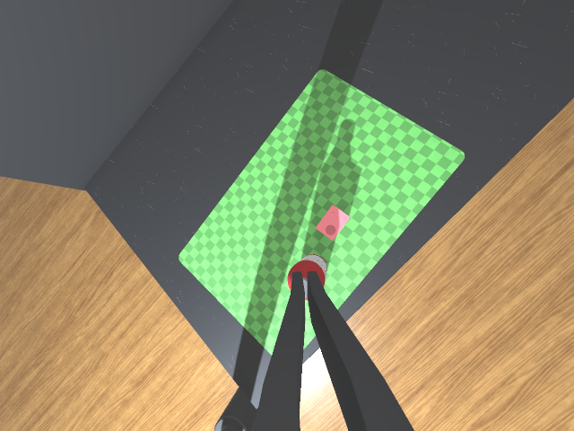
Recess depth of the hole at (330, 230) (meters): 0.01m
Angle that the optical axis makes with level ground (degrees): 77°
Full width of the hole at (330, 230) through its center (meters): 0.02m
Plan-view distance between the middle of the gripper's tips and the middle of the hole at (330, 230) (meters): 0.04m
